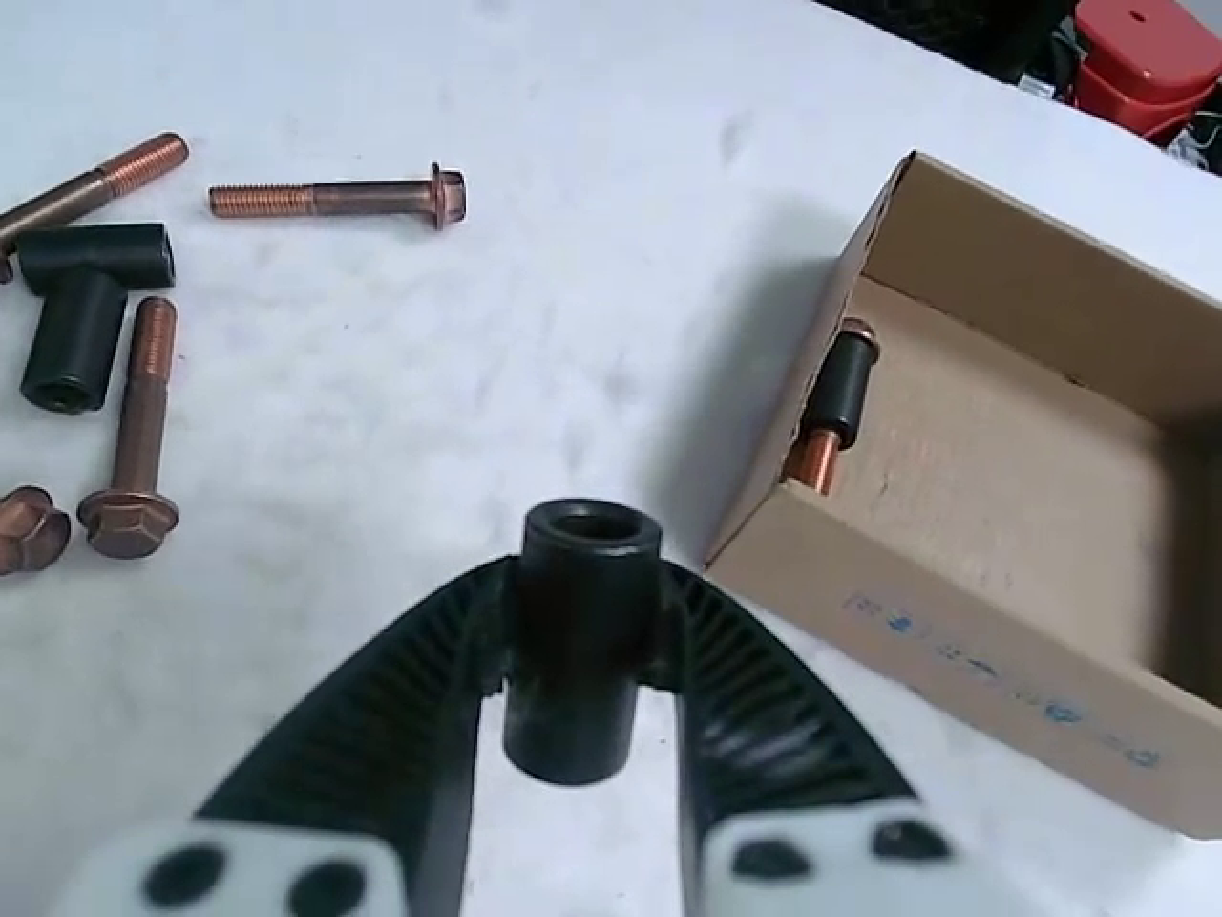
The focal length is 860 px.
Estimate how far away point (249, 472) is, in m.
0.209
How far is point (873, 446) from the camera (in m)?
0.252
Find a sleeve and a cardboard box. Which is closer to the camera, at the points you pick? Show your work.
Sleeve: pixel (579, 660), depth ≈ 11.8 cm
Cardboard box: pixel (993, 652), depth ≈ 18.7 cm
Compare the depths: 11.8 < 18.7
Answer: sleeve
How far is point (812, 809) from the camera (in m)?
0.084
